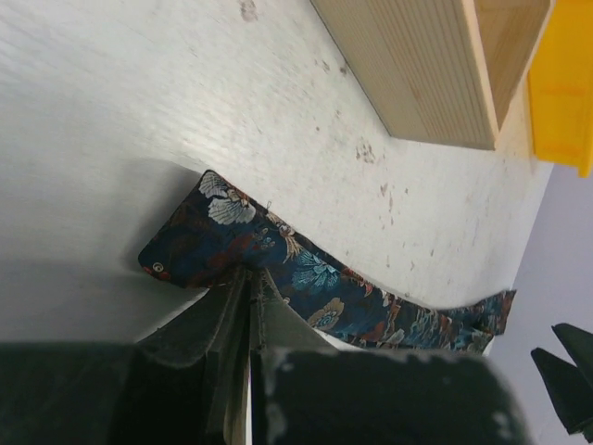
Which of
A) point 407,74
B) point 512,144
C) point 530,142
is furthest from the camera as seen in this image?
point 530,142

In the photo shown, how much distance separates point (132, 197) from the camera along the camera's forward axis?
0.113 m

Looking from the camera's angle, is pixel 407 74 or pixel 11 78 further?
pixel 407 74

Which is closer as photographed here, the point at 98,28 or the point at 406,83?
the point at 98,28

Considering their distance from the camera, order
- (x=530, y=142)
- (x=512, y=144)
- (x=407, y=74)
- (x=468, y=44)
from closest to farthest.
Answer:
1. (x=468, y=44)
2. (x=407, y=74)
3. (x=512, y=144)
4. (x=530, y=142)

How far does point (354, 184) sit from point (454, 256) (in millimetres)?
223

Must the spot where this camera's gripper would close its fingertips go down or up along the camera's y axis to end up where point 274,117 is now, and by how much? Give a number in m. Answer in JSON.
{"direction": "up", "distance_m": 0.058}

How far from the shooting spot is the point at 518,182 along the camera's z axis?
1.728ft

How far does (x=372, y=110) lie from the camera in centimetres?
20.6

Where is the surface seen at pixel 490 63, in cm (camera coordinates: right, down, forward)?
(9.7, -8.0, 20.9)

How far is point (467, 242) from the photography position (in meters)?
0.414

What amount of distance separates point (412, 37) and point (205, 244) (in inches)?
4.08

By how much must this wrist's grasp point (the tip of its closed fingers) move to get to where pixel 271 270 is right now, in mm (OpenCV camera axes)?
(8, -1, 3)

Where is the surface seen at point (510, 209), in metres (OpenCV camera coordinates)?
(0.271, -0.016, 0.532)

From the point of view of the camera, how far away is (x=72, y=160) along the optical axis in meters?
0.097

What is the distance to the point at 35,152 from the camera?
3.53 inches

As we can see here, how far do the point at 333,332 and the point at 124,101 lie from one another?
0.157 metres

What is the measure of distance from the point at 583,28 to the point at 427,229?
20.4cm

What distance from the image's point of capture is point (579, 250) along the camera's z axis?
73.0 cm

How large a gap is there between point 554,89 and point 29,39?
47.2cm

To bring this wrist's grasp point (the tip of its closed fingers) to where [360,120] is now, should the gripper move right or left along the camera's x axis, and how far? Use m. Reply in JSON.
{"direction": "right", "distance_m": 0.049}

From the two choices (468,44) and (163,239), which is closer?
(163,239)

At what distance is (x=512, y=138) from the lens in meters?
0.452

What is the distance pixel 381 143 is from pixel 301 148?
0.070 metres

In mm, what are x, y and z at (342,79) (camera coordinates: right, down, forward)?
(20, -63, 178)

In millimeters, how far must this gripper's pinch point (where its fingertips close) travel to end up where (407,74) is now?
104

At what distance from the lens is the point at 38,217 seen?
93mm
